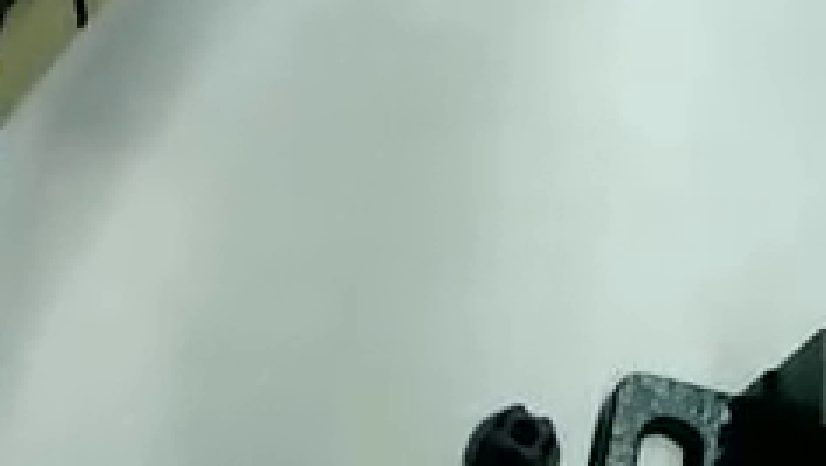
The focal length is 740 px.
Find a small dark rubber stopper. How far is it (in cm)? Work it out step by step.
Pixel: (516, 446)
Opposite edges: (467, 455), (558, 455)
Size in the image = 558 - 467 = 91 px
Physical size ≈ 1.8 cm
Depth = focal length · physical size / size in the image = 740 · 1.8 / 91 = 14.6 cm
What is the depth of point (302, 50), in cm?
21.2
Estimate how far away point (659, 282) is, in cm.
17.1
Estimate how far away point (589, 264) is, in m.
0.173
